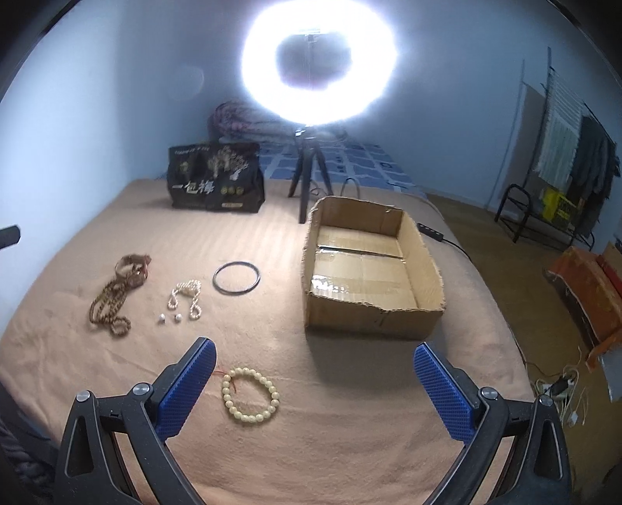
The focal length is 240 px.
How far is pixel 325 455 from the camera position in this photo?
0.171 meters

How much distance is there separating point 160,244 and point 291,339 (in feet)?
1.037

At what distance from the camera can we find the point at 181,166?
0.451 meters

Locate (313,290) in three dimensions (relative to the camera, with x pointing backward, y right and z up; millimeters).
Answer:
(-322, 0, -28)

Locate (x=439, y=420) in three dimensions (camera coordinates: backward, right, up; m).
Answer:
(-0.195, 0.138, -0.164)

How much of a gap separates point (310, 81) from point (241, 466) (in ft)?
1.887

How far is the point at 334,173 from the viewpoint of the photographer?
0.795m

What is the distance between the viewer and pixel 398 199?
25.01 inches

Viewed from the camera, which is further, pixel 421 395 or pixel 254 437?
pixel 421 395

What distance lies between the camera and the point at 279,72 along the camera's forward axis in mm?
347

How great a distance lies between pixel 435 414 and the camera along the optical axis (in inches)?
7.92

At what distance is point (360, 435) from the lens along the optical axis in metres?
0.188

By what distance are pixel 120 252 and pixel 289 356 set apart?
1.269 feet

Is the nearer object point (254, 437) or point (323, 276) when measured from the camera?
point (254, 437)

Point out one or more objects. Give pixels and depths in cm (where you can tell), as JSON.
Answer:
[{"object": "open cardboard box", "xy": [369, 268], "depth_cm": 37.3}, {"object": "bangle", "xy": [236, 279]}, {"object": "pearl strand", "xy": [190, 285]}, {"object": "cream bead bracelet", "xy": [250, 396]}, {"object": "tripod", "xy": [304, 178], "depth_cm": 46.4}]

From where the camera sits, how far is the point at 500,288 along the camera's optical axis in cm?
90.3

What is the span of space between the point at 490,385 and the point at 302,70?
0.603m

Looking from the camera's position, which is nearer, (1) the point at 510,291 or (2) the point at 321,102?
(2) the point at 321,102
